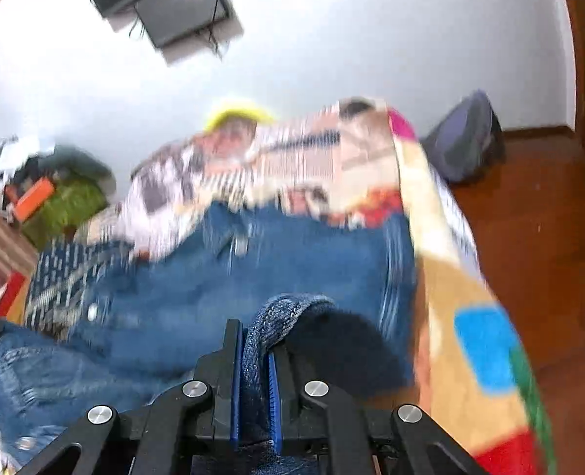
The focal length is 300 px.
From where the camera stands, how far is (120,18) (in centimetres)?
98.9

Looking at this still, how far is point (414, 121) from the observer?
4.548ft

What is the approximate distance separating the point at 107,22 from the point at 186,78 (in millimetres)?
541

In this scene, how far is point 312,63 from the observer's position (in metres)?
1.221

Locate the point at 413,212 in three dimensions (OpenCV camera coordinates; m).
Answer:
(0.218, -0.047, 0.513)

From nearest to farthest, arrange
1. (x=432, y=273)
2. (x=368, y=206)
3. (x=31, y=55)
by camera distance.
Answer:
(x=432, y=273)
(x=368, y=206)
(x=31, y=55)

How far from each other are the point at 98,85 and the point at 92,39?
27.1 centimetres

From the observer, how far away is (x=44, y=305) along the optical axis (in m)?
0.376

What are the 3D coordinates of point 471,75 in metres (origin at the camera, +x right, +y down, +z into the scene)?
(0.932, -0.820, 1.175)

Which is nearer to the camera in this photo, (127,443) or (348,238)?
(127,443)

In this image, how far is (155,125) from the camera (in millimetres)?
1393

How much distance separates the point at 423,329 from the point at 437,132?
1.231m

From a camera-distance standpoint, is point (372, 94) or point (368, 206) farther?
point (372, 94)

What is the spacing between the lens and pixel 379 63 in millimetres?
1203

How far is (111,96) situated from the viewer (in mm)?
1258

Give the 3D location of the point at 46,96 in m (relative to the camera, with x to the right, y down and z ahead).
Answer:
(-1.382, -0.871, 1.182)

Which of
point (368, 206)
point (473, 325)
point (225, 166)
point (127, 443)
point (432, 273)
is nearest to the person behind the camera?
point (127, 443)

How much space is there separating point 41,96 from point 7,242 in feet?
3.000

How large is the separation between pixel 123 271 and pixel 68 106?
1504 mm

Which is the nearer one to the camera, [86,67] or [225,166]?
[225,166]

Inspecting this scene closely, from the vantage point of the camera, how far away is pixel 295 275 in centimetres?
32.4

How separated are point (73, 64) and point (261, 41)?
1.011 m

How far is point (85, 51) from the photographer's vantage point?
3.495ft
